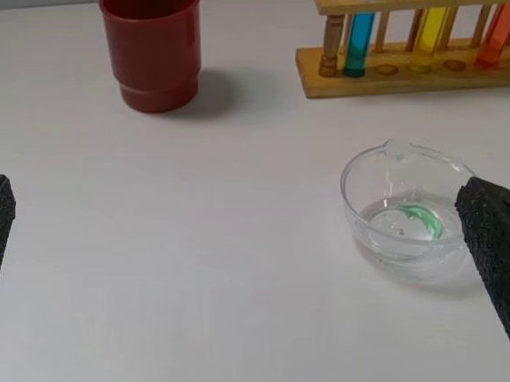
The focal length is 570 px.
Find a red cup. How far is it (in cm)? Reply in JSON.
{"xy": [157, 34], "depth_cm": 43.7}
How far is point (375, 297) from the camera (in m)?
0.355
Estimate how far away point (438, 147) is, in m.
0.449
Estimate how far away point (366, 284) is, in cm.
36.2
